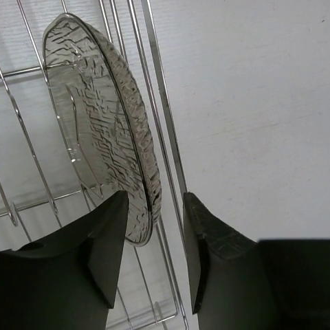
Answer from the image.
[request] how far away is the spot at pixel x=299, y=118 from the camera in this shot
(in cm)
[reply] 32.2 centimetres
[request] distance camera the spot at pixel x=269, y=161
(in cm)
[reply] 32.8 centimetres
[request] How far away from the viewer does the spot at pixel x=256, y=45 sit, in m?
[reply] 0.280 metres
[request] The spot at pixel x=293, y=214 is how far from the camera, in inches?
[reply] 14.4 inches
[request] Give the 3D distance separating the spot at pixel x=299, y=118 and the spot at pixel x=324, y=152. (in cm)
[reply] 6.6 centimetres
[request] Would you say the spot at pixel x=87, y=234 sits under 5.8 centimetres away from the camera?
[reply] No
